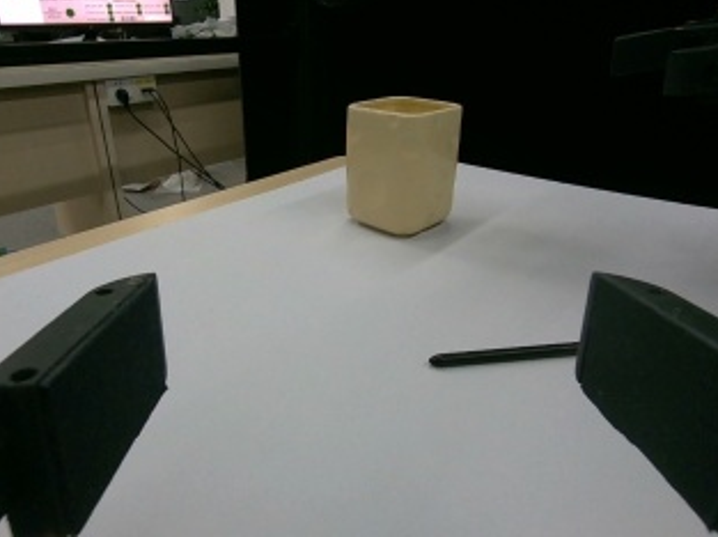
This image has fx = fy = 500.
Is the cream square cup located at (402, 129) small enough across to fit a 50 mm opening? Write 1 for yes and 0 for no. 0
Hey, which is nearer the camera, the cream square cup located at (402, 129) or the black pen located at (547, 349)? The black pen
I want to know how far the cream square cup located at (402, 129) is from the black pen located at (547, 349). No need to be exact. Around 21 cm
